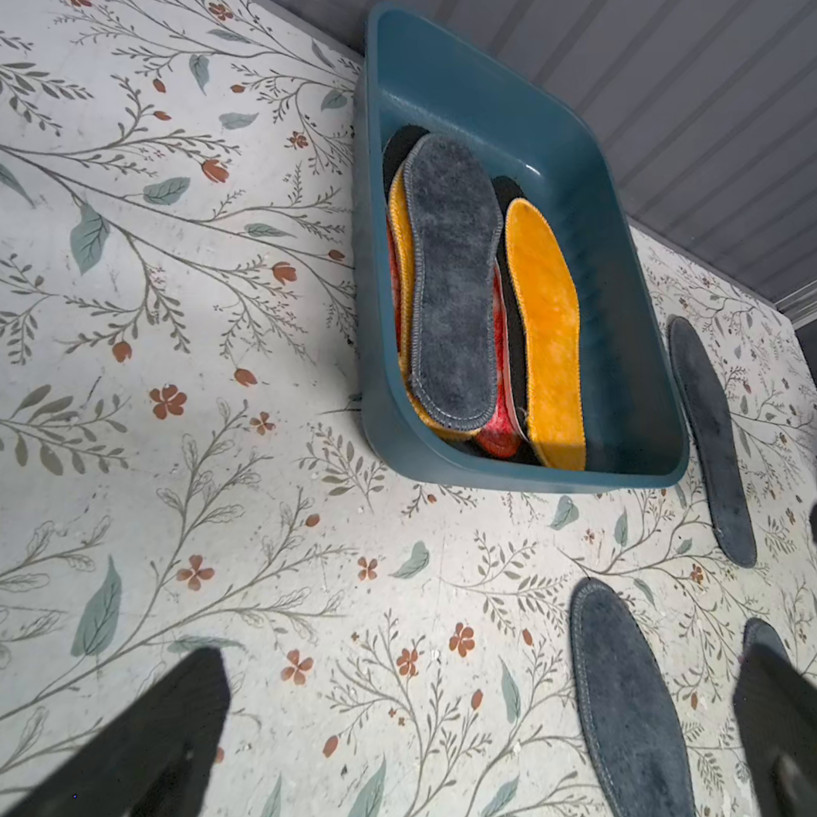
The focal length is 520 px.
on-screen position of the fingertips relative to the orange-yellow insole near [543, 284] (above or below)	below
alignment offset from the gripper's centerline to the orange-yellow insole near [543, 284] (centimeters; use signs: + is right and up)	5.2, -3.7
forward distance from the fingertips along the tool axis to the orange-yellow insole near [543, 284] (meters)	0.340
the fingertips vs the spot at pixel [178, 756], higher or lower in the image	higher
